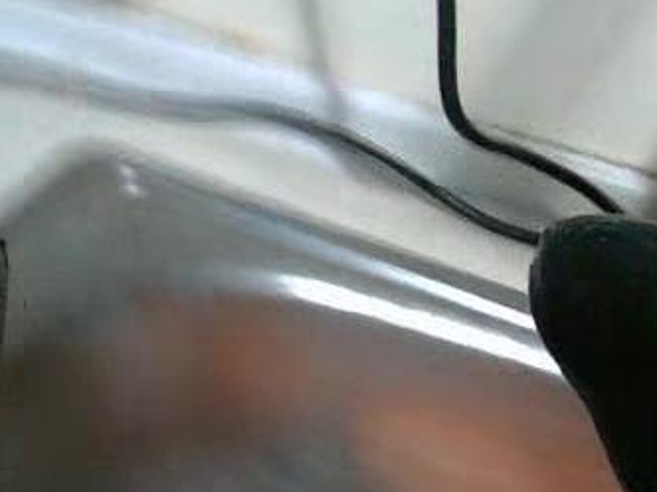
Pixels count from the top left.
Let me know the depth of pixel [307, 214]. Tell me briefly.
Roughly 335 millimetres.
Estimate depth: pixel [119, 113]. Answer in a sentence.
It's about 361 millimetres away.
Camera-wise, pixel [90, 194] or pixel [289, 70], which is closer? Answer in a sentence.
Pixel [90, 194] is closest.
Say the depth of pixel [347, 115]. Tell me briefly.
374 millimetres or so.
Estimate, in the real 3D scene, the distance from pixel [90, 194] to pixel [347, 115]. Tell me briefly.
roughly 133 millimetres
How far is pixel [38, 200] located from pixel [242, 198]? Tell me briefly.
roughly 82 millimetres
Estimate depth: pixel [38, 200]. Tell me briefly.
Roughly 286 millimetres from the viewpoint.
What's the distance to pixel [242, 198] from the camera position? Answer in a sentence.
It's roughly 321 millimetres from the lens.
